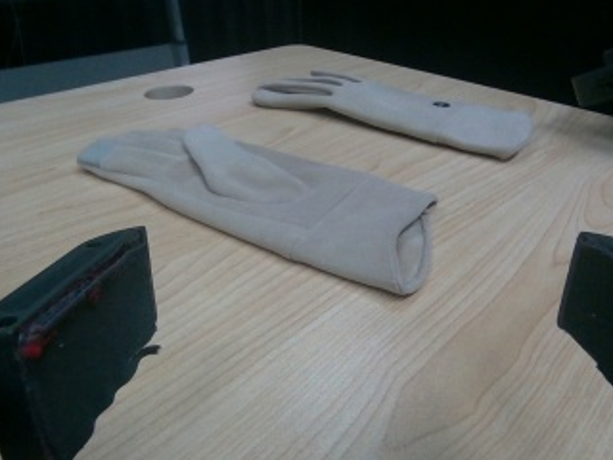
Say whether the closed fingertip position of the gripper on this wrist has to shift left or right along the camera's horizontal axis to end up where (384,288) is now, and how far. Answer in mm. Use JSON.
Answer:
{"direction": "right", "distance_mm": 23}

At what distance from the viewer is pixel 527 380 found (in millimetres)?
148

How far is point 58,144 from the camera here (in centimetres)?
33.0

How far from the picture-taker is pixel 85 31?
0.917 meters

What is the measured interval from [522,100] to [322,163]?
23.8 centimetres

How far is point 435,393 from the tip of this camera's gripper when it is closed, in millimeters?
67

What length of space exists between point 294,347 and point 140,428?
0.193 feet

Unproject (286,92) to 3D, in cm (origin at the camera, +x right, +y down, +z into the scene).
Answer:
(-1.9, -12.9, 39.3)

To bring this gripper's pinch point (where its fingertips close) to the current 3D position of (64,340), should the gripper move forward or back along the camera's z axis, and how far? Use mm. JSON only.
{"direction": "back", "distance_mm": 51}

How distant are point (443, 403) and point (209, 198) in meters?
0.177

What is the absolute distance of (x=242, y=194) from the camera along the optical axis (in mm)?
259

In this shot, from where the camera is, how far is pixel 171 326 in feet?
0.566

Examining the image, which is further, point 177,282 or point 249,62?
point 249,62

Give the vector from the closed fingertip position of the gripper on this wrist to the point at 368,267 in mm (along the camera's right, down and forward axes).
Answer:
(17, 10, 87)

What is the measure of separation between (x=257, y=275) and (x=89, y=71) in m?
0.899

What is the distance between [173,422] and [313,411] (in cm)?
4.6

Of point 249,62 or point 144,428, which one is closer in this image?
point 144,428

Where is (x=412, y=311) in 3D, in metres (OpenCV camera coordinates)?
(0.046, 0.035, 0.177)

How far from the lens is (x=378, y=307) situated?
0.590ft

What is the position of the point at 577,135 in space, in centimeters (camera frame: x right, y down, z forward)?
(21.6, -7.6, 32.4)

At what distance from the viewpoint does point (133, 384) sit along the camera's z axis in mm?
150

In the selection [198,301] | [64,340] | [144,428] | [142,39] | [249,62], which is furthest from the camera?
[142,39]

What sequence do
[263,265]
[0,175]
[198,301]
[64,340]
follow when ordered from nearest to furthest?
[64,340] < [198,301] < [263,265] < [0,175]

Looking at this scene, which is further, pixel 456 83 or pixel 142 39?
pixel 142 39

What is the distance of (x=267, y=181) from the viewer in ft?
0.889

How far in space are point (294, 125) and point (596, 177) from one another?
0.740 ft

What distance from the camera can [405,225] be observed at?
22.5 cm
